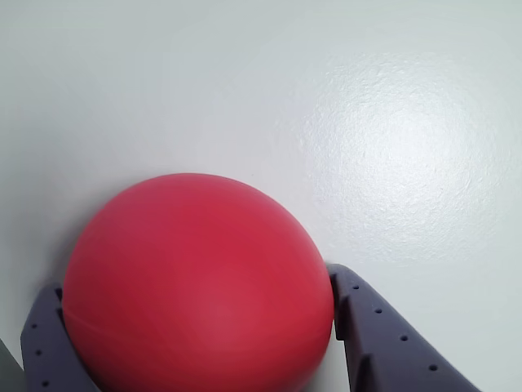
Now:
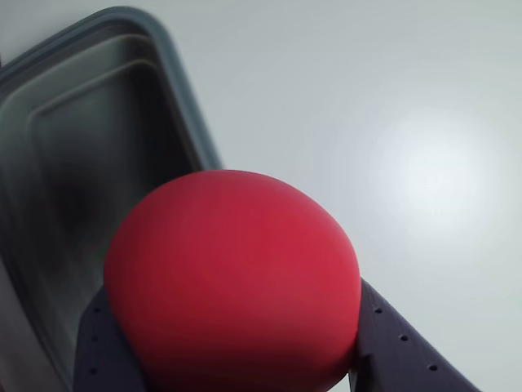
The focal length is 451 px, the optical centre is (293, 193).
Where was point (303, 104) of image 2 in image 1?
[14, 112]
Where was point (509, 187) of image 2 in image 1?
[398, 107]
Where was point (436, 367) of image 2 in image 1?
on the gripper
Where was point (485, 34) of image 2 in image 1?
out of view
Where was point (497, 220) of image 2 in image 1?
[393, 177]
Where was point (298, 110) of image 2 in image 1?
[10, 124]
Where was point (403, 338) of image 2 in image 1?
on the gripper
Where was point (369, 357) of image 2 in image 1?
on the gripper
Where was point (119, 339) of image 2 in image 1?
on the gripper
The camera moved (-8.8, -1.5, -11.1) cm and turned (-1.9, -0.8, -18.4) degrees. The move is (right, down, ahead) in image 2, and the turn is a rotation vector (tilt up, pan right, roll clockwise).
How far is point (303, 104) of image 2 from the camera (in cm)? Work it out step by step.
Match in image 1: (14, 112)
Lens distortion: too large to triangulate
Depth by eye ≈ 23.7 cm
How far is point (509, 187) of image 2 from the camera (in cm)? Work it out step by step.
Match in image 1: (398, 107)
Lens distortion: too large to triangulate
Depth by eye ≈ 23.8 cm
